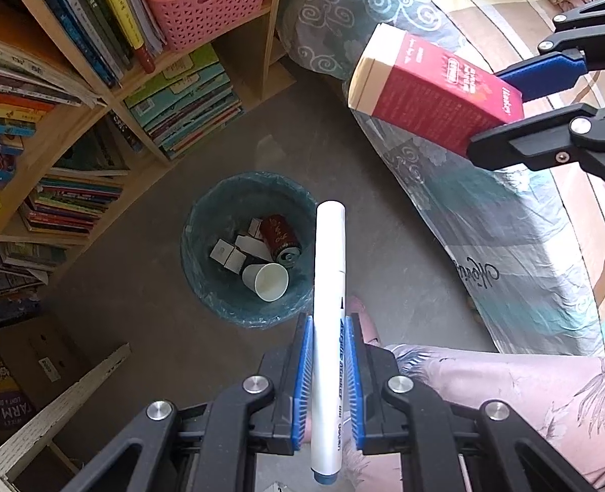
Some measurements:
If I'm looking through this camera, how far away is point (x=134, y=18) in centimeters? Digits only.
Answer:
25.0
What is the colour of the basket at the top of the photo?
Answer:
Pink.
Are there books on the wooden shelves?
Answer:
Yes, there are books on the wooden shelves.
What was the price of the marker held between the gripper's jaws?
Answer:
The price of the marker cannot be determined from the photo.
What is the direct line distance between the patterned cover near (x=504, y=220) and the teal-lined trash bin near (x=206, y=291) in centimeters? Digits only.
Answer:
51.0
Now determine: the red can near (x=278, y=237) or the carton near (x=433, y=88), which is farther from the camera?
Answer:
red can
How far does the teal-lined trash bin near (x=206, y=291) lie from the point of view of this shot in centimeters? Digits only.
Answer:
46.7
